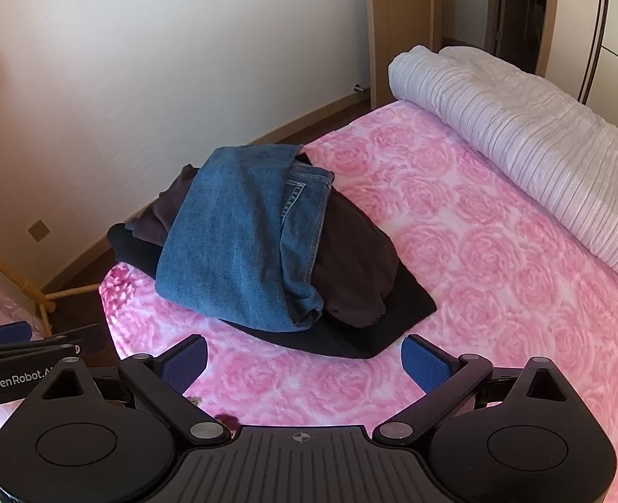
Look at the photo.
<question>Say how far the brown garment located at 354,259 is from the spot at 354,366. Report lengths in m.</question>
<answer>About 0.179 m</answer>
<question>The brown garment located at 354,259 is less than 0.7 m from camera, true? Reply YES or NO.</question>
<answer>YES</answer>
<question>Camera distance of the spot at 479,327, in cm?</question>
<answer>About 49.6 cm</answer>
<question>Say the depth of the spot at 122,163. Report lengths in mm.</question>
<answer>About 1449 mm</answer>
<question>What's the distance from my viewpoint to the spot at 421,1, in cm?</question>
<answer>About 179.8 cm</answer>
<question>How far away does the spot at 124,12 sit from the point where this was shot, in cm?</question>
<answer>About 94.8 cm</answer>
